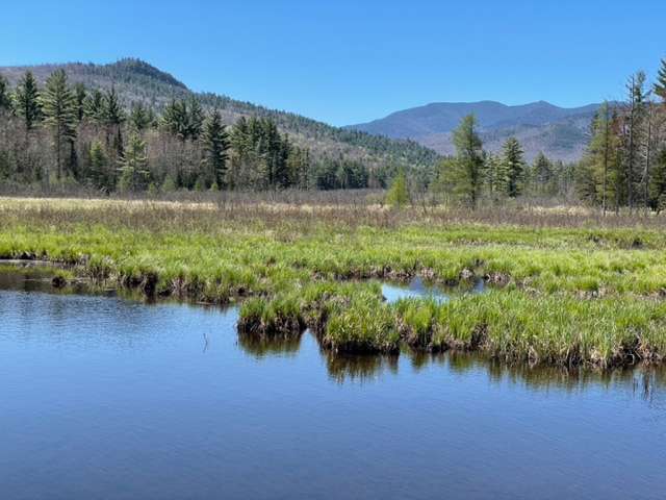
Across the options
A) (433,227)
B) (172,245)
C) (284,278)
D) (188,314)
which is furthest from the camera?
(433,227)

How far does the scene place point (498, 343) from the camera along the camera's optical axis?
13.5 metres

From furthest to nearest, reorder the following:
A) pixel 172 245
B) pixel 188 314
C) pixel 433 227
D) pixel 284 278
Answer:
pixel 433 227 > pixel 172 245 > pixel 284 278 > pixel 188 314

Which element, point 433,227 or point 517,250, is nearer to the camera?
point 517,250

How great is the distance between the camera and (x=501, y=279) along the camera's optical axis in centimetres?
2233

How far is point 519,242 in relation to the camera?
3200cm

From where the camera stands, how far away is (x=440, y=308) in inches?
581

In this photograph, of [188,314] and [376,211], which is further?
[376,211]

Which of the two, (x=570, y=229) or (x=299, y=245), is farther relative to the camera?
(x=570, y=229)

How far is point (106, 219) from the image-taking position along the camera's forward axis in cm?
3117

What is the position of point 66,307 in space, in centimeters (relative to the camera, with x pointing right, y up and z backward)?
(-648, -140, -1650)

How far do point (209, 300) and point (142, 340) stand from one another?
4.19 metres

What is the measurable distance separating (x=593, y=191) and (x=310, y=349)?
67823 mm

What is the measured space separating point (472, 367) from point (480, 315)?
178 centimetres

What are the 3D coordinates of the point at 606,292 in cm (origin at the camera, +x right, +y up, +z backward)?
(759, -117, -1888)

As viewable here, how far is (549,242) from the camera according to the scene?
3139cm

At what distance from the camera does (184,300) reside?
59.1 feet

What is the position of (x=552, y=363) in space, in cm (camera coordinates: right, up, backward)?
(422, -218, -1309)

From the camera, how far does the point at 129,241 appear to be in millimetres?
25047

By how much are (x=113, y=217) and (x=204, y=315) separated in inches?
676

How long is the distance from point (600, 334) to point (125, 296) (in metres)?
11.8

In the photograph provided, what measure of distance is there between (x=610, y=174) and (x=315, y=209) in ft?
115

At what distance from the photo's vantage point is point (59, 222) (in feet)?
98.1
